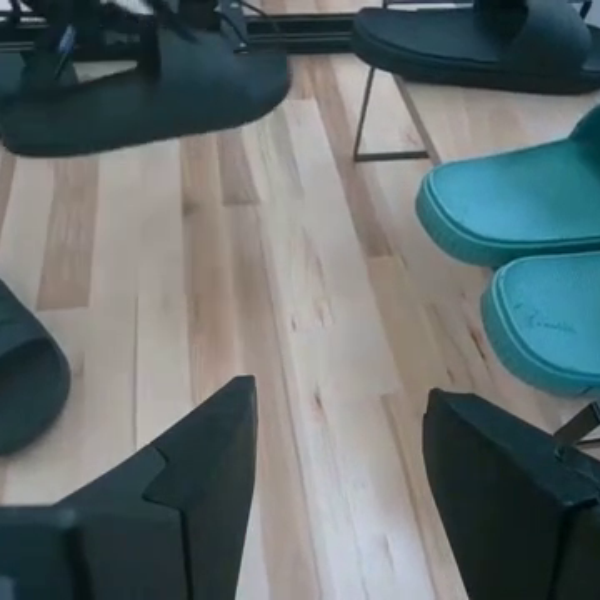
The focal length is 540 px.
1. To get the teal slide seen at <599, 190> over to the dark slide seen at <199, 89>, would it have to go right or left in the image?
Left.
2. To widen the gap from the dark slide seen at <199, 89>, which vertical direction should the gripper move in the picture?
Down.
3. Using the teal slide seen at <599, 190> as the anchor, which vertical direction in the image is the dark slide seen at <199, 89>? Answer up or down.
Up.
